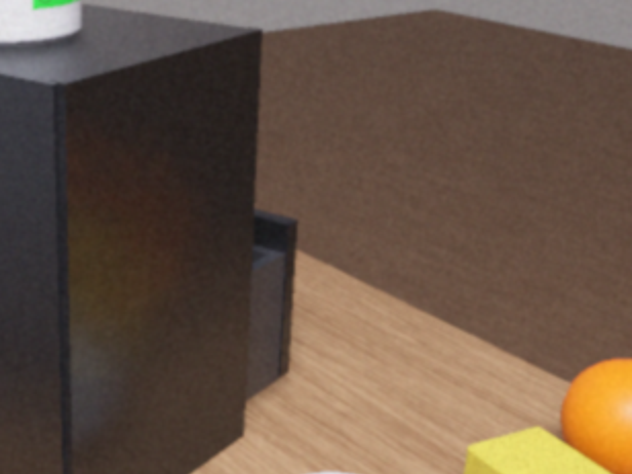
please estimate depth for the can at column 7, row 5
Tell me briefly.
Somewhere near 60.0 cm.
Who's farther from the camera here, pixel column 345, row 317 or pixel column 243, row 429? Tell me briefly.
Pixel column 345, row 317 is the farther one.
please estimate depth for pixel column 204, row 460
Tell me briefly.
74.1 cm.
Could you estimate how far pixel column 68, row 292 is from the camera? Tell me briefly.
Roughly 58.0 cm from the viewpoint.
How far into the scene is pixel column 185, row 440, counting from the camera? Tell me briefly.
71.5 cm.
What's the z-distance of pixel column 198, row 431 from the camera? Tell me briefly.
The camera is 72.5 cm from pixel column 198, row 431.
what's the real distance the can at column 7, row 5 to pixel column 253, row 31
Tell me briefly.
Roughly 14.7 cm.
